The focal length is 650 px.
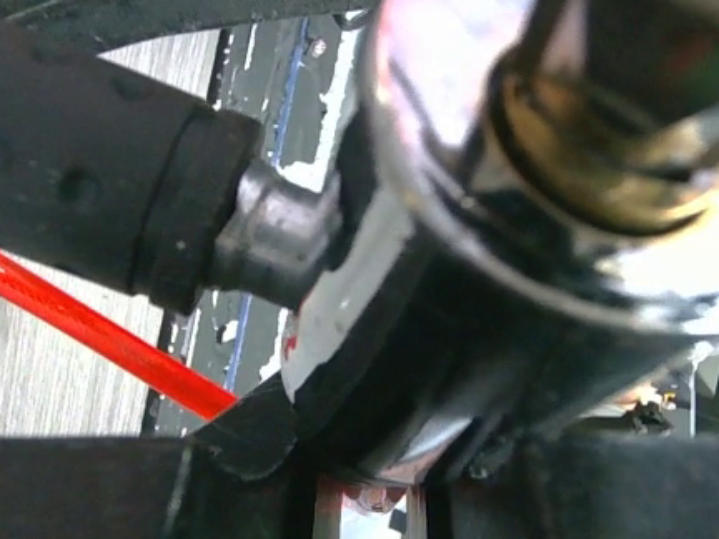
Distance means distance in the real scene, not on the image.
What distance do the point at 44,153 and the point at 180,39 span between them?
0.828 ft

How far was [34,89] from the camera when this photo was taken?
0.210ft

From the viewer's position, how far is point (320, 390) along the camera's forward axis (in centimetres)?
7.0

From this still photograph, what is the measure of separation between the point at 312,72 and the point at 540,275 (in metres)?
0.363

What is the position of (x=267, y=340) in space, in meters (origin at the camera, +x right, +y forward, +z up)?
(-0.060, 0.431, -0.046)

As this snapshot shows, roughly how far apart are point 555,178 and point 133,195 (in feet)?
0.129

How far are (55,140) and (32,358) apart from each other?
0.234m

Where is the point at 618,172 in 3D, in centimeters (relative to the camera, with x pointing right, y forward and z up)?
(2.0, 4.9, 0.7)

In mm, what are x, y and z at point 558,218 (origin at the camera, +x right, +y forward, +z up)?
(15, 50, 4)

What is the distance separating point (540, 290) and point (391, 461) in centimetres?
3.4

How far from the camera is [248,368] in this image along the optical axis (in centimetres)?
42.2

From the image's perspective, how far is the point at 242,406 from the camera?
9.1cm

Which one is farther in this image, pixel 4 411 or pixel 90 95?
pixel 4 411

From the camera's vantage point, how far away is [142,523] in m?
0.033

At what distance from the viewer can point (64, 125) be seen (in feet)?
0.207

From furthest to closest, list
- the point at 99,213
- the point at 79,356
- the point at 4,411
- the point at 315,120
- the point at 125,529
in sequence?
the point at 315,120 → the point at 79,356 → the point at 4,411 → the point at 99,213 → the point at 125,529

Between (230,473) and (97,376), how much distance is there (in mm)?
286

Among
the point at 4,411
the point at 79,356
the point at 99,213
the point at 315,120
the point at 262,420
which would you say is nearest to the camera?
the point at 99,213

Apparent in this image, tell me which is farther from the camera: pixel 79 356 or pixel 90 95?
pixel 79 356

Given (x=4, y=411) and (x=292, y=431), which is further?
(x=4, y=411)

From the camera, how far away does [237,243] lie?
0.068 metres

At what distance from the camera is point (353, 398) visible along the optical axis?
6.7 cm

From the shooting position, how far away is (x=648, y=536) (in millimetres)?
32
